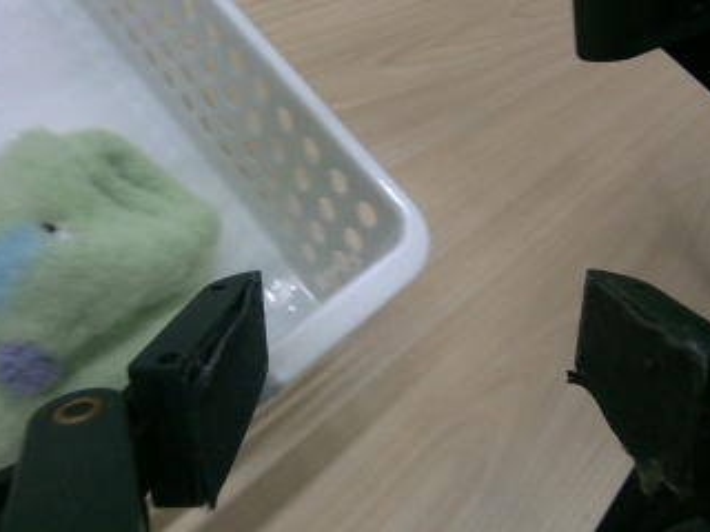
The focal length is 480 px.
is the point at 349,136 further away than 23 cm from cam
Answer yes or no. no
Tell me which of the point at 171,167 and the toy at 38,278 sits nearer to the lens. The toy at 38,278 is closest.
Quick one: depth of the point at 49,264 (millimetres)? 140 mm, roughly.
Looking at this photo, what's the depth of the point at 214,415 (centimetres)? That's 7.2 cm.
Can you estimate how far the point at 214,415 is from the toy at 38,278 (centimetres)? About 9.5 cm apart.
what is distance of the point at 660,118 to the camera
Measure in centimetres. The depth is 35.0 cm.
